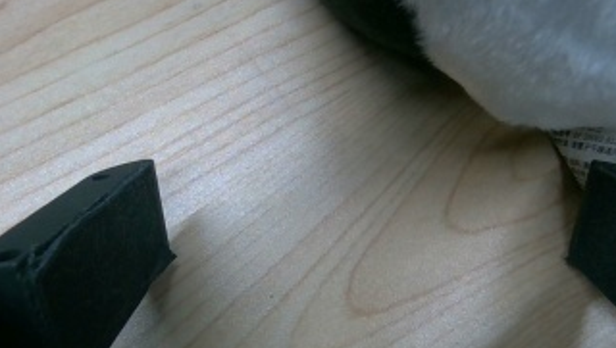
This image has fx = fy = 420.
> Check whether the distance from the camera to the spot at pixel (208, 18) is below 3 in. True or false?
false
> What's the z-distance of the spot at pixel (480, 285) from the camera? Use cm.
8.8 cm
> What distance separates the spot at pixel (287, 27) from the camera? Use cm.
12.2 cm
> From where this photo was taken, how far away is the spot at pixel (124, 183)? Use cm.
7.5 cm
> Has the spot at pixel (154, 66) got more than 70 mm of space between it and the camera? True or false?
true
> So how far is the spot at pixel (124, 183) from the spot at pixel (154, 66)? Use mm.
55 mm
